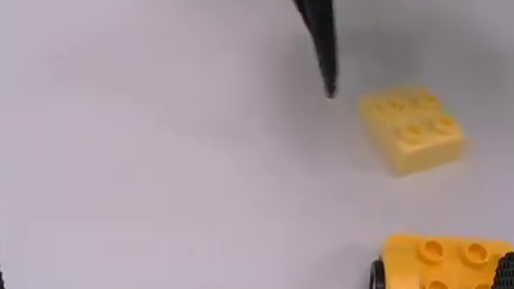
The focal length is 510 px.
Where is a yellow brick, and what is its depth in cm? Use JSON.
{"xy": [418, 138], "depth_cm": 23.4}
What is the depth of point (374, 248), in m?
0.221
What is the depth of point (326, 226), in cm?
23.0
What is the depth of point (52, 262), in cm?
22.9
